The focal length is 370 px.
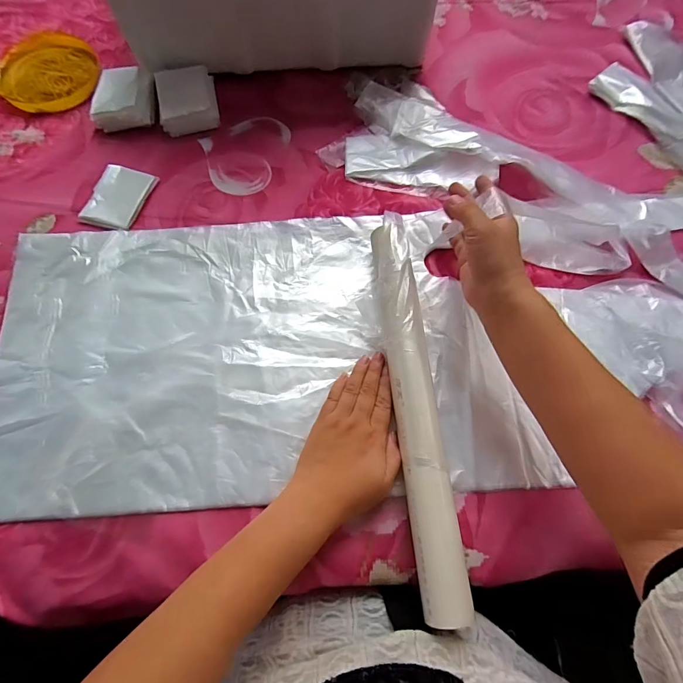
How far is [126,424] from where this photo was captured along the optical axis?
1.168 ft

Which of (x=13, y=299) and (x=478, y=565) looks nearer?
(x=478, y=565)

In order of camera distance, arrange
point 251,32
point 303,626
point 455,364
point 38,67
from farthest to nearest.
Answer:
point 38,67 > point 251,32 > point 455,364 > point 303,626

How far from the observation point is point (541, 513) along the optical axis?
34.0cm

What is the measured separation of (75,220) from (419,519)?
1.629 ft

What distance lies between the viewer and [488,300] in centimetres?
32.1

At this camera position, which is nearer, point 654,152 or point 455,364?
point 455,364

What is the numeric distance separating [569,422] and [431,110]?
0.418 meters

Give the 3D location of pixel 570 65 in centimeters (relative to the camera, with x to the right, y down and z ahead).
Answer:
(31.9, -38.5, 51.8)

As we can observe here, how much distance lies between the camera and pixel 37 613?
1.043 feet

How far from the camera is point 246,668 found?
0.308 m

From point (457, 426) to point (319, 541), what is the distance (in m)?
0.166

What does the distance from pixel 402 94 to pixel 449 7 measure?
21.6 cm

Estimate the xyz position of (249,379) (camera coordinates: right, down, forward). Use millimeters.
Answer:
(-93, 38, 373)

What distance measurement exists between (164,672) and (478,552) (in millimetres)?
252

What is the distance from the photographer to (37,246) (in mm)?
418

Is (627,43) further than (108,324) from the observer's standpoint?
Yes

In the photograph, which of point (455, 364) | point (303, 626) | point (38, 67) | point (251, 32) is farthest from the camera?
point (38, 67)

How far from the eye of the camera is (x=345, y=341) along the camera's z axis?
15.23 inches

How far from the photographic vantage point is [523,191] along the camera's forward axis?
0.457 meters

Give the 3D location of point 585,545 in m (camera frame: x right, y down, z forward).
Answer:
(0.213, 0.179, 0.325)

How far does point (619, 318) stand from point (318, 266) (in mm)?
323

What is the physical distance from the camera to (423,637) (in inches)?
11.20
